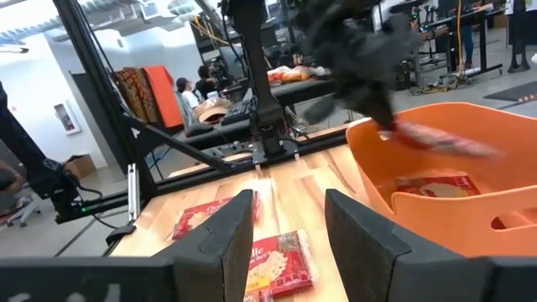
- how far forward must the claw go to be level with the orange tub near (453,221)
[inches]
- That'd be 3.7 inches.
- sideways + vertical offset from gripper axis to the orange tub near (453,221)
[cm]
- Go 14.6 centimetres to the right and 7.8 centimetres down.
